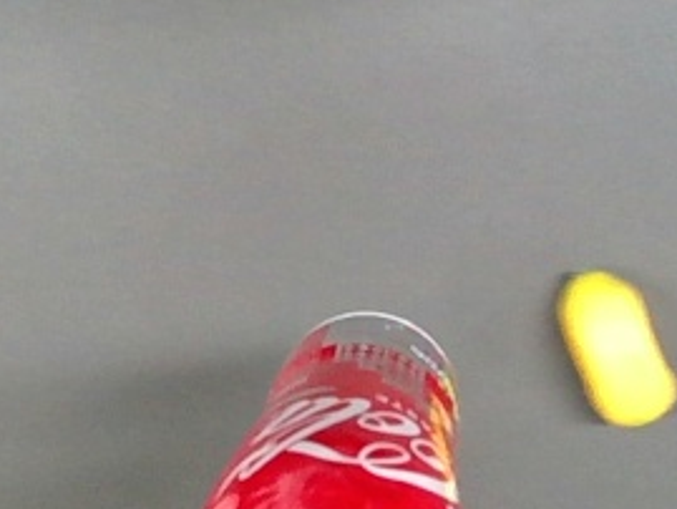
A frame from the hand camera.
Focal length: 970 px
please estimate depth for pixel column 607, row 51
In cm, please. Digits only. 50.9
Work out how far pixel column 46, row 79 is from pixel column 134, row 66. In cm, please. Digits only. 4.9
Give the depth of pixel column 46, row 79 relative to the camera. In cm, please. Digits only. 53.2
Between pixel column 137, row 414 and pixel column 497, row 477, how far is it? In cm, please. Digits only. 21.1
